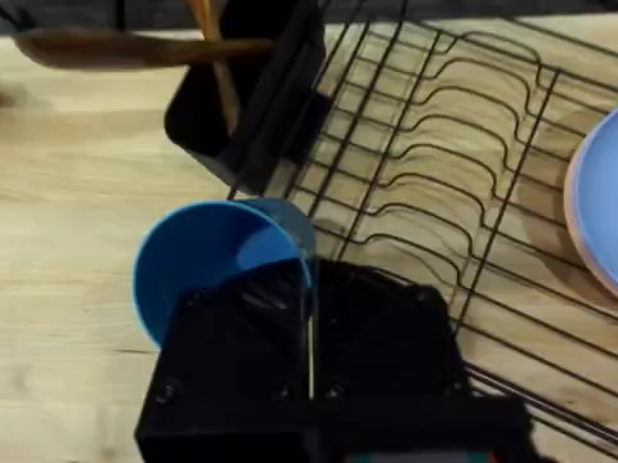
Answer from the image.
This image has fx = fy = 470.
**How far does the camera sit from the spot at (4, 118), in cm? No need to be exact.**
47 cm

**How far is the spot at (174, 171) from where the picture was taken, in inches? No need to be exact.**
18 in

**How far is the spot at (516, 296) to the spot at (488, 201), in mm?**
85 mm

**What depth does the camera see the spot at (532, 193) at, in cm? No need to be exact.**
42 cm

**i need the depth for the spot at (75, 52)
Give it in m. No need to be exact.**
0.23 m

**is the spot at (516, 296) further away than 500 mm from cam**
no

